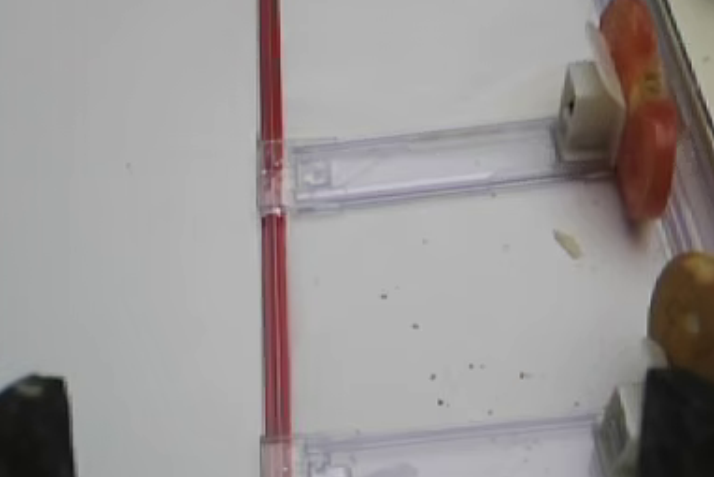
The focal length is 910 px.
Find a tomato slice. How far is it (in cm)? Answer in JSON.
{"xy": [643, 169], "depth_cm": 33.8}
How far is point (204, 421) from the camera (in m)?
0.350
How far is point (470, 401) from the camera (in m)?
0.343
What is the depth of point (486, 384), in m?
0.346
